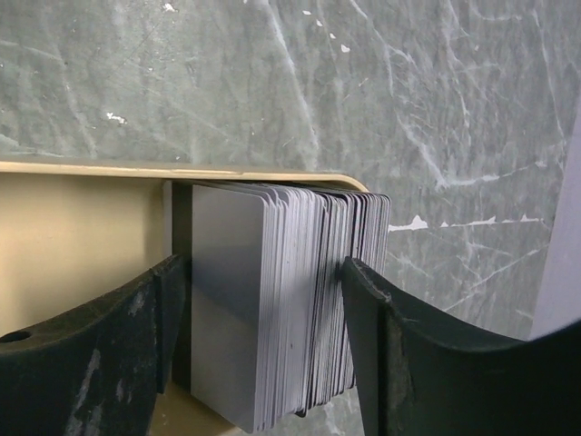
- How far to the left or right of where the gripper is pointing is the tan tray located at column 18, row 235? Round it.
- 8 cm to the left.
